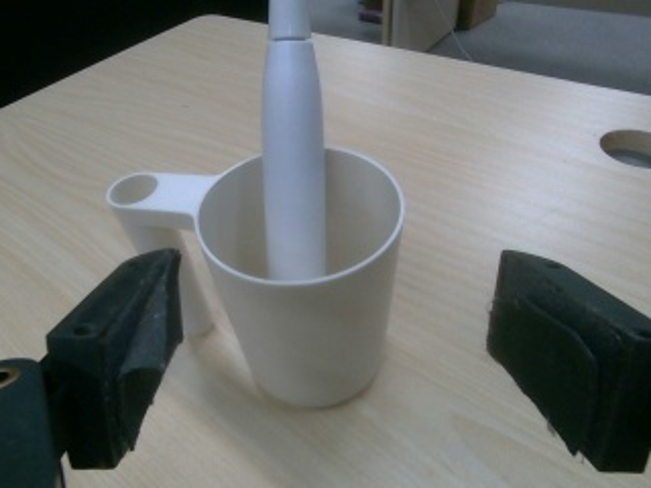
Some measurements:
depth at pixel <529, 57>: 67.5 inches.
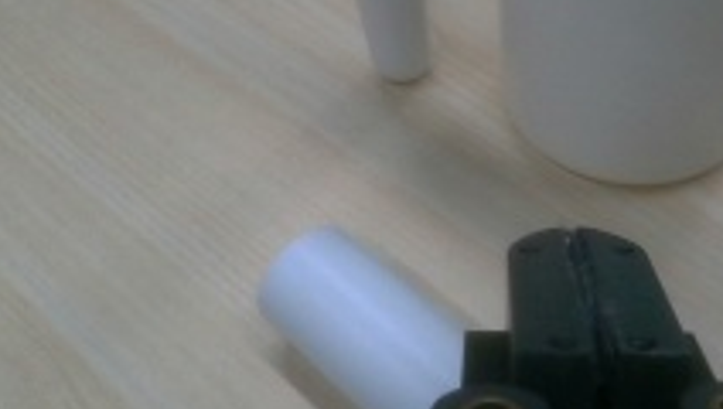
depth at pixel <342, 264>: 6.2 inches.
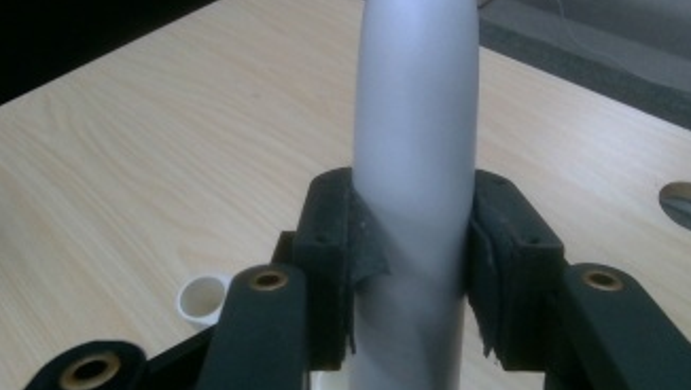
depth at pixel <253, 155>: 15.4 inches.
